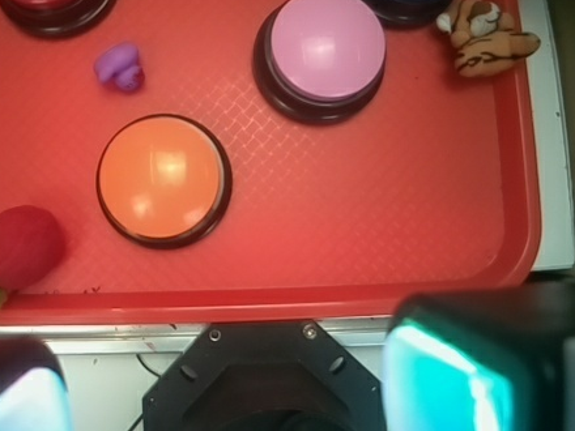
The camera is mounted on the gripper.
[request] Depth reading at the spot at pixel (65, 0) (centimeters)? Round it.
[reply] Around 25 cm
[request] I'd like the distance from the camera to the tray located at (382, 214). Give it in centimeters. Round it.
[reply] Around 30 cm
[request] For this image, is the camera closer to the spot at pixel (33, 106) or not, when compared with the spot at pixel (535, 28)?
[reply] Yes
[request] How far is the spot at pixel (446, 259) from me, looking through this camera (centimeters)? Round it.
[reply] Around 30 cm
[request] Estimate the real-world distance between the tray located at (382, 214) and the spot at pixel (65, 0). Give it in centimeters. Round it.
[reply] Around 25 cm
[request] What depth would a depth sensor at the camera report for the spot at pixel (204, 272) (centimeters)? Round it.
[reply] Around 28 cm
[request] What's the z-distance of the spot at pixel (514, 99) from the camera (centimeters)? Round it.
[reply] Around 30 cm
